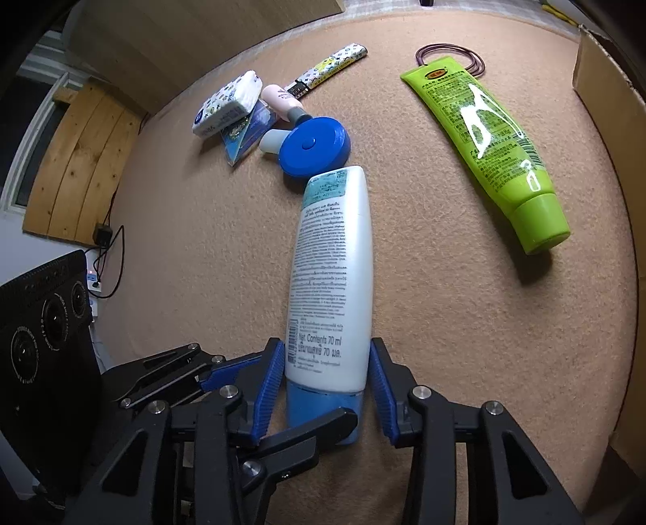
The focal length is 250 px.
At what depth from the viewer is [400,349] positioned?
120mm

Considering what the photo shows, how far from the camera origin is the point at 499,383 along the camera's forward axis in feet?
0.30

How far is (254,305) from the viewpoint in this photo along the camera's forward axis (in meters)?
0.17

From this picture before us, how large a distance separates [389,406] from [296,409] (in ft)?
0.18

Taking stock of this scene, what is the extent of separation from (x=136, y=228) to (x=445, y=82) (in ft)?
1.43

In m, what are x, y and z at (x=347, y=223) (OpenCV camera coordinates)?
(0.011, -0.026, 0.113)

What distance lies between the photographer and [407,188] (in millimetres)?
127

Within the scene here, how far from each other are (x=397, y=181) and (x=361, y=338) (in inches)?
3.49

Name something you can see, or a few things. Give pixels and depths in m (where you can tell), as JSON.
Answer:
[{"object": "blue round lid", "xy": [312, 145], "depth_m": 0.144}, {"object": "blue cap", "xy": [315, 406], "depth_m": 0.105}, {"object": "green tube", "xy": [488, 141], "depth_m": 0.094}, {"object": "open cardboard box", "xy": [605, 80]}]

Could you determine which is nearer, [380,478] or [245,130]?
[380,478]

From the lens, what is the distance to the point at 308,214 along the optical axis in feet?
0.41

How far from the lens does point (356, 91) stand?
15.0 centimetres

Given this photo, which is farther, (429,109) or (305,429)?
(429,109)

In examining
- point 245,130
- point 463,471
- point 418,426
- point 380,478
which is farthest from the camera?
point 245,130

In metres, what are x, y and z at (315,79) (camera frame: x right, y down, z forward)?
(-0.007, -0.171, 0.162)

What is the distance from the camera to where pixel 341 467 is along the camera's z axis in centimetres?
12.3

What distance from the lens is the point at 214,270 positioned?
0.19 m

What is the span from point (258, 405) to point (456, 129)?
0.531 feet
